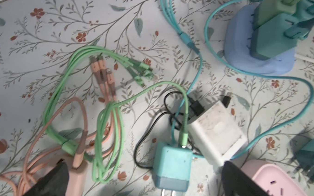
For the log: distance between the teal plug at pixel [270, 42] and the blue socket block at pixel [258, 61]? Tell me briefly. About 38 mm apart.
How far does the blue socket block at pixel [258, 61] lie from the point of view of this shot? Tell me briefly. Somewhere near 236 mm.
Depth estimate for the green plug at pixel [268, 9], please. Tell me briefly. Around 214 mm.
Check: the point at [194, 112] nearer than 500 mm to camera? Yep.
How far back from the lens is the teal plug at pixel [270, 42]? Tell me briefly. Somewhere near 201 mm.
